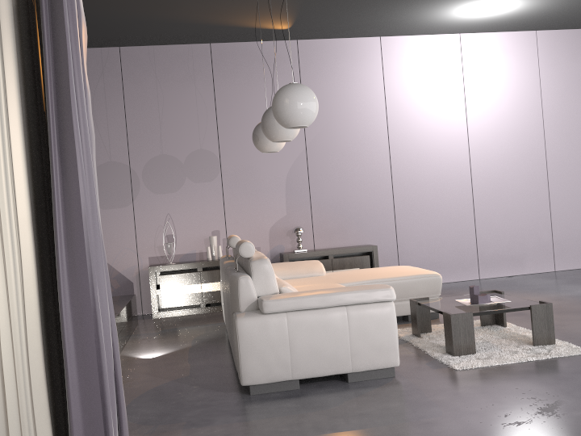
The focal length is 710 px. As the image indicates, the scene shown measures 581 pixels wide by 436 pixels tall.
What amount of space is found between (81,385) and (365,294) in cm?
201

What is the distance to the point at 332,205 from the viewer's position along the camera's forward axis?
8375 mm

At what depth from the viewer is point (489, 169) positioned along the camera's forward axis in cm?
862

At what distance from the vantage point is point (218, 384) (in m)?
4.40

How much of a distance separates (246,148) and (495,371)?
4.81m

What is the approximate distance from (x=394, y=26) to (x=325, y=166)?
69.7 inches

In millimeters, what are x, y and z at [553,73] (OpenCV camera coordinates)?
(3279, -1794, 8725)

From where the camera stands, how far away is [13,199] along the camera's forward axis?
219cm

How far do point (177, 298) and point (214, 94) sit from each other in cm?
235

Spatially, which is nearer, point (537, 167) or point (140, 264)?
point (140, 264)

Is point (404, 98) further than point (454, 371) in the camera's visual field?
Yes

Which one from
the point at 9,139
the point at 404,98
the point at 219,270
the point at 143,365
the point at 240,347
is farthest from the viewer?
the point at 404,98

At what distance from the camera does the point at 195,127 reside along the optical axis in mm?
8186

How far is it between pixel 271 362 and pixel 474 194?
207 inches

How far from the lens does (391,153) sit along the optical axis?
27.8ft

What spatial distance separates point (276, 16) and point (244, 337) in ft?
13.9

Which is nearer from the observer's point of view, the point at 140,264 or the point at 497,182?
the point at 140,264

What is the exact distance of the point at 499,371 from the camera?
13.3ft

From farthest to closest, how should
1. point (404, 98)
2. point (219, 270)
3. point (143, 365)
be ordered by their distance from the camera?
point (404, 98)
point (219, 270)
point (143, 365)

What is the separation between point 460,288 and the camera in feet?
26.0

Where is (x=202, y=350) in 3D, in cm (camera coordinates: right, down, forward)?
(-68, 103, 558)

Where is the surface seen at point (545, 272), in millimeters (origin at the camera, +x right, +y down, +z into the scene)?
(3178, 678, 8727)

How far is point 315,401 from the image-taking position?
3.79m
